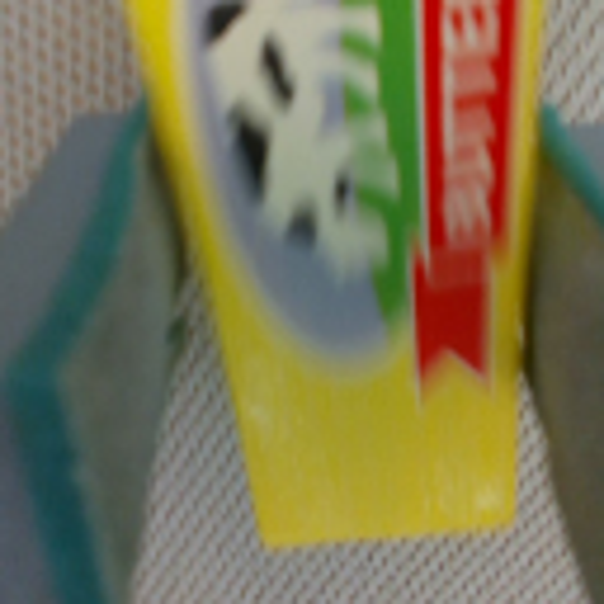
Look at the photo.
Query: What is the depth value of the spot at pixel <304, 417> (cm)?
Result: Approximately 6.4 centimeters.
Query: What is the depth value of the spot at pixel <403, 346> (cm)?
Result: Approximately 6.0 centimeters.
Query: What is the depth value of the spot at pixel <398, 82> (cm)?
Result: Approximately 4.9 centimeters.
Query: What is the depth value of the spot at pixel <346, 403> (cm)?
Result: Approximately 6.2 centimeters.
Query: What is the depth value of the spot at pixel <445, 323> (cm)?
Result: Approximately 6.1 centimeters.
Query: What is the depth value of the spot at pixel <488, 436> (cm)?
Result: Approximately 6.3 centimeters.
